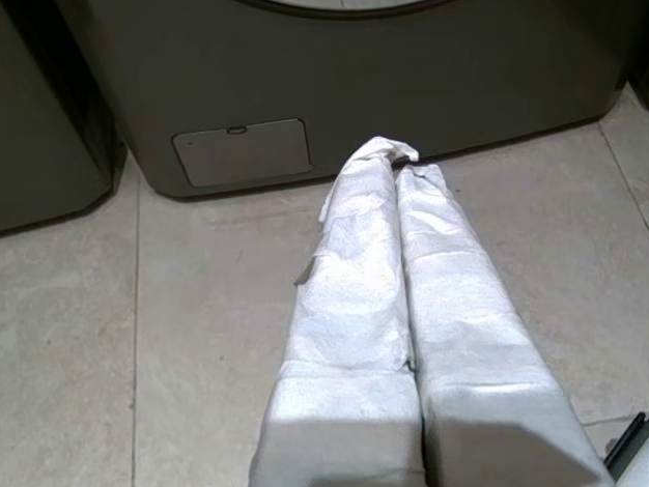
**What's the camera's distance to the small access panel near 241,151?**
Estimated at 85.0 centimeters.

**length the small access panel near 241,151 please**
It measures roughly 16.0 centimeters.

